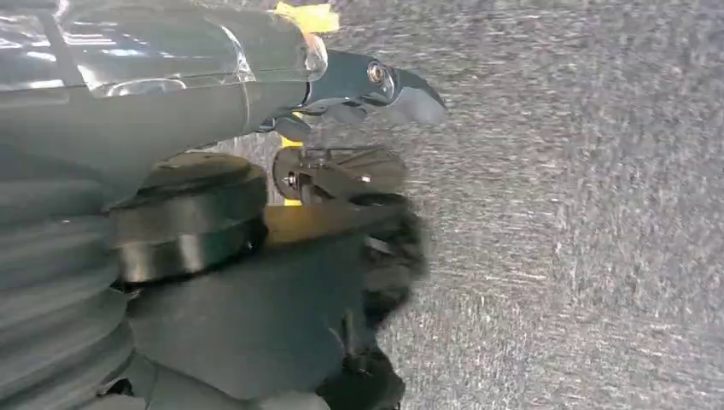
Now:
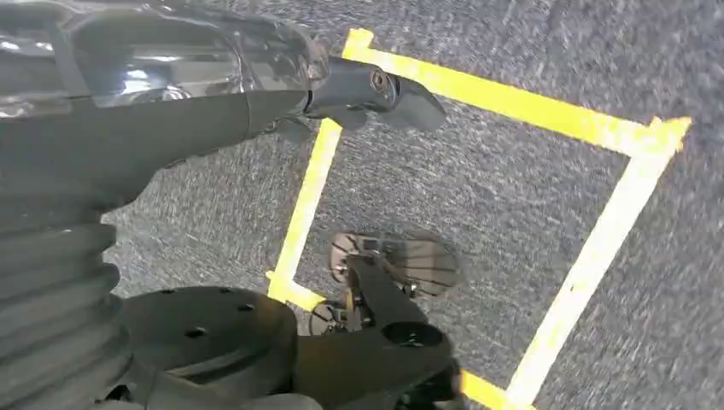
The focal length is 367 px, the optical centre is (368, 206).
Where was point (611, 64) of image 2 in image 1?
out of view
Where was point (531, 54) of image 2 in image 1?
out of view
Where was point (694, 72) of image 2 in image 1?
out of view
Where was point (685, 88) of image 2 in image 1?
out of view
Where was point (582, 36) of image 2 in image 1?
out of view
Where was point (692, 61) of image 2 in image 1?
out of view
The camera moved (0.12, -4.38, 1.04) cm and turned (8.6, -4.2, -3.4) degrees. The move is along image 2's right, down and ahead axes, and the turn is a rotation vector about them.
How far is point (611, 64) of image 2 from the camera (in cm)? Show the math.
In image 1: out of view, so can't triangulate
Estimated depth ≈ 44.5 cm
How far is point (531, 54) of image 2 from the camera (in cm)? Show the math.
In image 1: out of view, so can't triangulate
Estimated depth ≈ 46.8 cm
